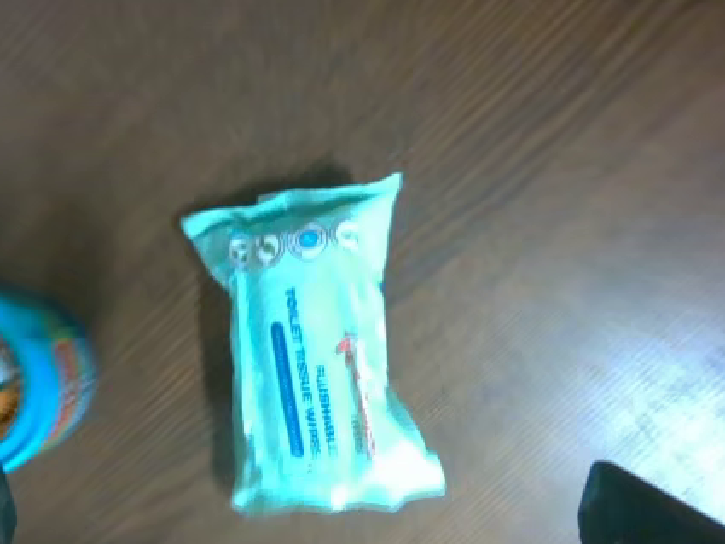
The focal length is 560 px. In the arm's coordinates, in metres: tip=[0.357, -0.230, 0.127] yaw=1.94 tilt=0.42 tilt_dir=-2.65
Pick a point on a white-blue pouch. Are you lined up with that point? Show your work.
White-blue pouch: at (331, 454)
Going straight down, the gripper lands at: (314, 383)
Error right in the image ~ 0.006 m
Error up in the image ~ -0.025 m
Image right, in the arm's axes = (cos(yaw), sin(yaw)) = (cos(1.94), sin(1.94)) = (-0.361, 0.933)
Image up, in the arm's axes = (-sin(yaw), cos(yaw)) = (-0.933, -0.361)
Move = error right * image right + error up * image up = 0.006 * (-0.361, 0.933) + (-0.025) * (-0.933, -0.361) = (0.021, 0.015) m
Target = tip + move = (0.357, -0.230) + (0.021, 0.015) = (0.378, -0.215) m
Length of the move = sqrt(0.021**2 + 0.015**2) = 0.026 m
Lined up (within 0.02 m)? 0.026 >= 0.02, so no
